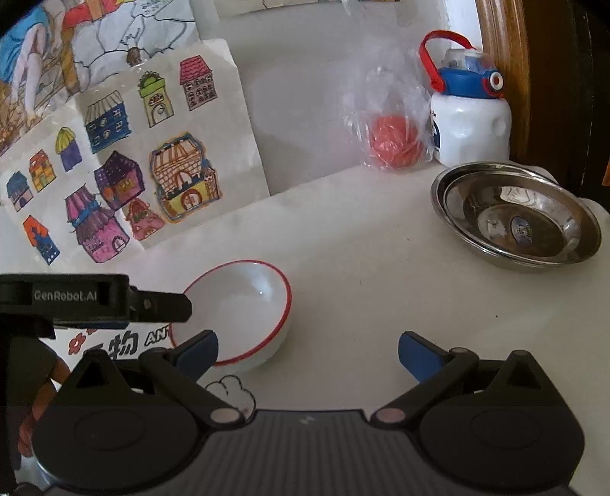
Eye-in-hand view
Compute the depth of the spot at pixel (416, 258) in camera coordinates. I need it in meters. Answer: The depth is 0.224 metres.
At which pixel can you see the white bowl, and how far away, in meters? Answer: (236, 309), 0.206 metres
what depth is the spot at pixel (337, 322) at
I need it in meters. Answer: Somewhere near 0.196 metres.
